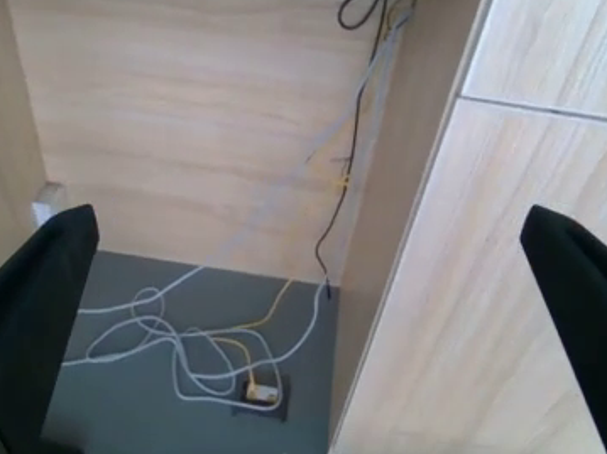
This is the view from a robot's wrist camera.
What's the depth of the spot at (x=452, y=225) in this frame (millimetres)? It's 678 millimetres away.
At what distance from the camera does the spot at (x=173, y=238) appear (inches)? 56.6 inches, roughly.
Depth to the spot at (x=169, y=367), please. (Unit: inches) 49.3 inches or so.
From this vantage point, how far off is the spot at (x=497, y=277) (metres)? I'd estimate 0.728 metres.
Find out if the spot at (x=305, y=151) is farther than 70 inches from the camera Nope.
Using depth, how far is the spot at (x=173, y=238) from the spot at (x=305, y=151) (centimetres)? Looks like 44.3 centimetres.
